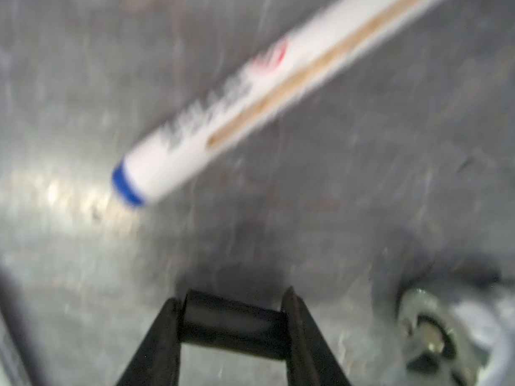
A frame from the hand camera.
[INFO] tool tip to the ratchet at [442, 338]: 2.6 in
